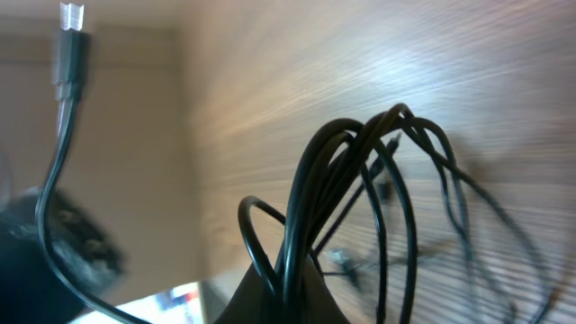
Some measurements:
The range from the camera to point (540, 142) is 149 millimetres.
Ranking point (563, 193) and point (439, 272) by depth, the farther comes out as point (439, 272).
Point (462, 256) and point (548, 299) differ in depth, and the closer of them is point (548, 299).
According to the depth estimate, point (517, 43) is 152 millimetres from the camera.
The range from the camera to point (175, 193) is 875 millimetres.
